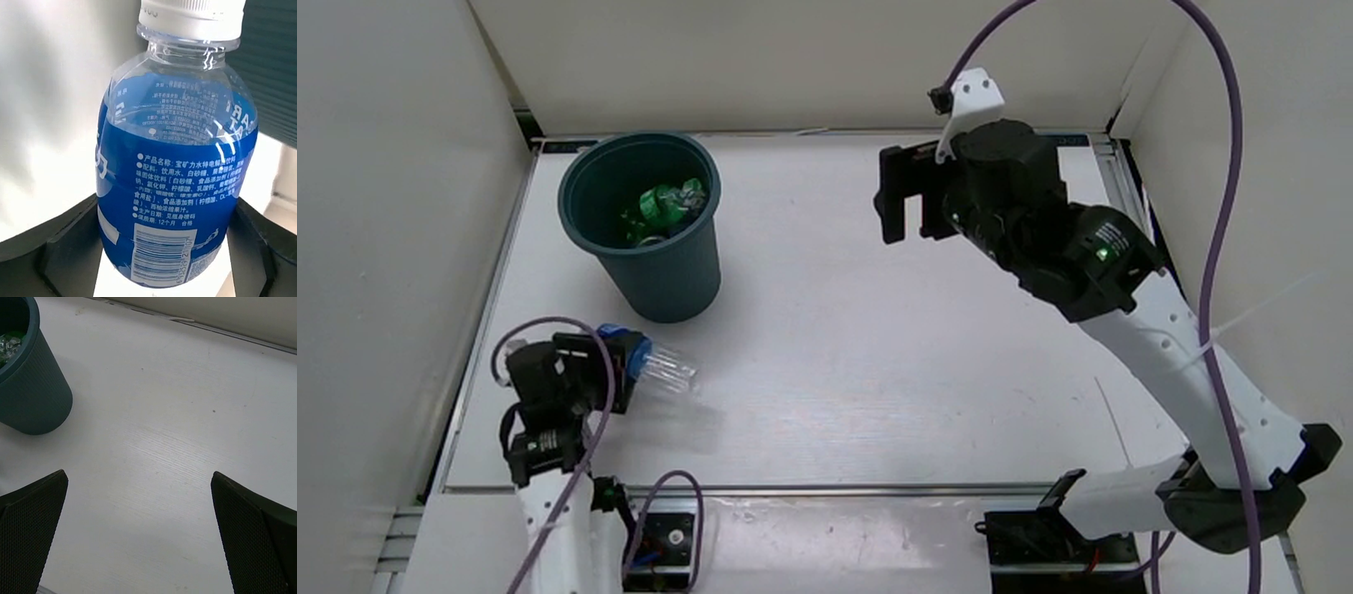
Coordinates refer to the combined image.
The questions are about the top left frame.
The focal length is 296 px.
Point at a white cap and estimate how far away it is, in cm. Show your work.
Pixel: (193, 6)
Endpoints: (140, 12), (242, 12)
Size in pixels = 242 - 140 = 102 px
Physical size ≈ 3.3 cm
Distance from the camera = focal length · physical size / size in pixels = 296 · 3.3 / 102 = 9.6 cm
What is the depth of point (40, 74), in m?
0.190
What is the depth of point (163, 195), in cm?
9.7
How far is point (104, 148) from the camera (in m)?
0.100
